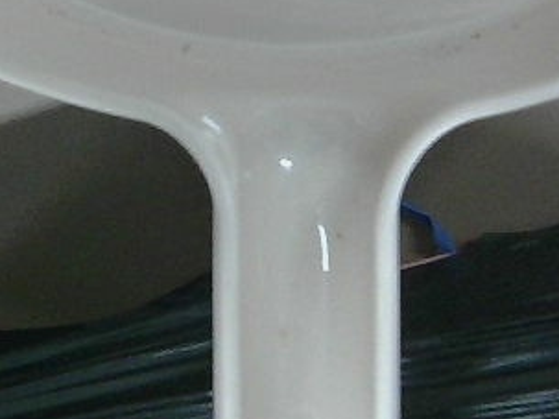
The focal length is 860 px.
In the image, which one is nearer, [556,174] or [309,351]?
[309,351]

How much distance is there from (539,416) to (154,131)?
0.13m

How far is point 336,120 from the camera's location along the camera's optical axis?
142 mm

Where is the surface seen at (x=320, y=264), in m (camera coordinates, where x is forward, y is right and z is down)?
(0.138, 0.006, 0.009)

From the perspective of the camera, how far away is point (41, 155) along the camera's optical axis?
10.10 inches

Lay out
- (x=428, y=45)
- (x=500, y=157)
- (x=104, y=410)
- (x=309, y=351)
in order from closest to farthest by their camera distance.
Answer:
(x=309, y=351), (x=428, y=45), (x=104, y=410), (x=500, y=157)

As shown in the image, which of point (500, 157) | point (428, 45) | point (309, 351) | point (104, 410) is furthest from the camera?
point (500, 157)

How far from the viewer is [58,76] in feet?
0.49

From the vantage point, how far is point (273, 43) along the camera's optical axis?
0.616 ft

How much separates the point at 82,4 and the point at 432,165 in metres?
0.12

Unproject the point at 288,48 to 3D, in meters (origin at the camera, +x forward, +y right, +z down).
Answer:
(0.186, 0.002, -0.035)

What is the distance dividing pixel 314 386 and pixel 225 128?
0.143 feet

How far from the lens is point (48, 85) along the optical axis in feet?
0.48

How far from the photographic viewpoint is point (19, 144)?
0.837ft

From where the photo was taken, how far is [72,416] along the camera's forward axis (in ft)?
0.77

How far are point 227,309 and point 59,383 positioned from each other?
0.13 meters

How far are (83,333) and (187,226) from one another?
0.158 feet

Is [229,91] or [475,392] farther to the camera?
[475,392]

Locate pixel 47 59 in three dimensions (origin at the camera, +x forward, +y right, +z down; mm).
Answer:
(157, -43, -28)

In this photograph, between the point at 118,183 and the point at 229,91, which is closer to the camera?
the point at 229,91

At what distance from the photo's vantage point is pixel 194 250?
0.890ft

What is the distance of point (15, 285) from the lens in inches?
10.87

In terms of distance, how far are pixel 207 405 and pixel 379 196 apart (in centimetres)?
10.5
